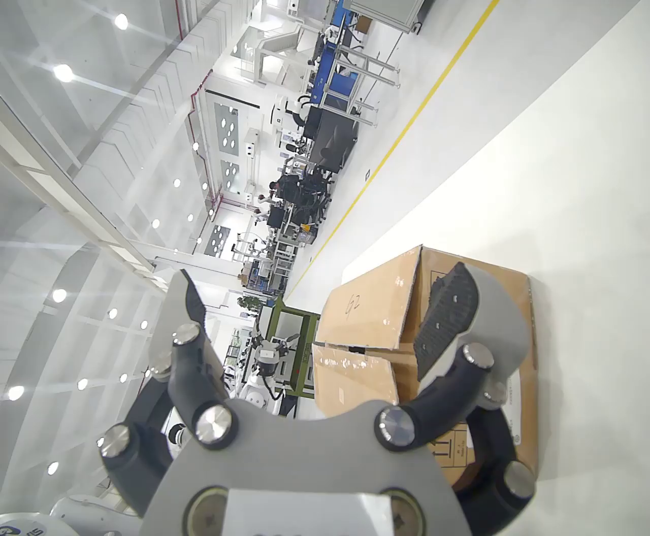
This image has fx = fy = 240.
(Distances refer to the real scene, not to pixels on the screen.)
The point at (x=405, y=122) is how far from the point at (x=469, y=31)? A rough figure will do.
roughly 0.9 m
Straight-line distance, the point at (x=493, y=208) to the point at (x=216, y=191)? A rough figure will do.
It's about 7.0 m.
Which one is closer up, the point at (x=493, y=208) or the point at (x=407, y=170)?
Should be the point at (x=493, y=208).
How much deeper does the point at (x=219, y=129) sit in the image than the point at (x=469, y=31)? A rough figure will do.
4.2 m, approximately.
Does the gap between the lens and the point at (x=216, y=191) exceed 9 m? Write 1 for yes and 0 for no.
0
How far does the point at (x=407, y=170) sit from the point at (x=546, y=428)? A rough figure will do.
roughly 2.2 m
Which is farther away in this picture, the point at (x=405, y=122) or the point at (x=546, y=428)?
The point at (x=405, y=122), it's more distant.
